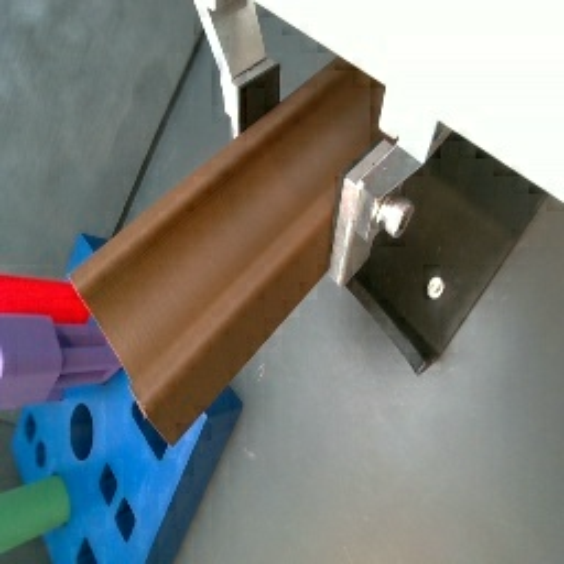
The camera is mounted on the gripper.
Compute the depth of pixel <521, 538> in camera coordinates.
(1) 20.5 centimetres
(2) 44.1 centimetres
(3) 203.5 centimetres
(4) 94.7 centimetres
1
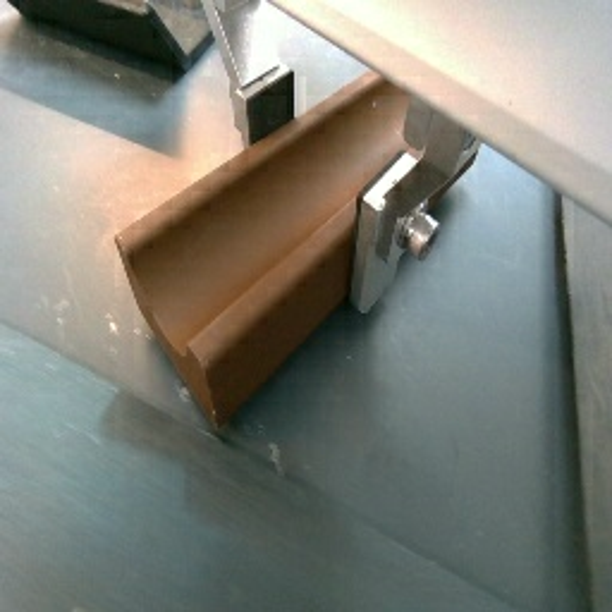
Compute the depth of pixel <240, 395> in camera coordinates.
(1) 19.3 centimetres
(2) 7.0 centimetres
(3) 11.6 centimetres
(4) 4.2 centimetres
3
